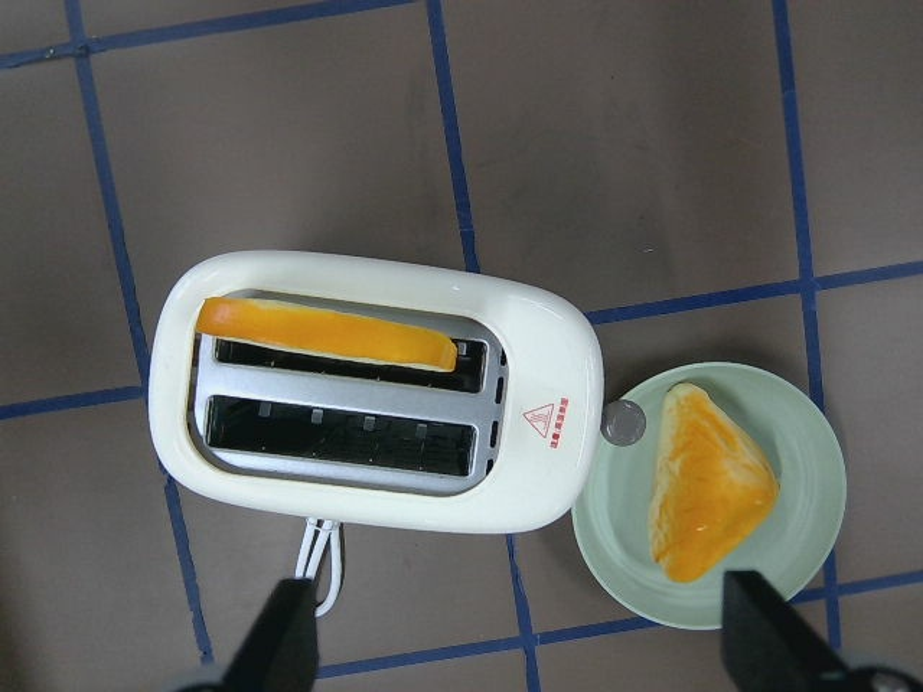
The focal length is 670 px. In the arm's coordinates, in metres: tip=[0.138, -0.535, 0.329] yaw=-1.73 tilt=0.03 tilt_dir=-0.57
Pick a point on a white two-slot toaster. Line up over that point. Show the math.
White two-slot toaster: at (482, 447)
Spot straight below the gripper: (486, 442)
Gap right in the image ≈ -0.002 m
Gap up in the image ≈ -0.003 m
Image right, in the arm's axes = (cos(yaw), sin(yaw)) = (cos(-1.73), sin(-1.73)) = (-0.159, -0.987)
Image up, in the arm's axes = (-sin(yaw), cos(yaw)) = (0.987, -0.159)
Move = gap right · image right + gap up · image up = -0.002 · (-0.159, -0.987) + (-0.003) · (0.987, -0.159) = (-0.003, 0.002) m
Target = tip + move = (0.138, -0.535) + (-0.003, 0.002) = (0.135, -0.533) m
Length of the move = √((-0.003)² + 0.002²) = 0.004 m
Lined up before the move (within 0.02 m)? 0.004 < 0.02, so yes
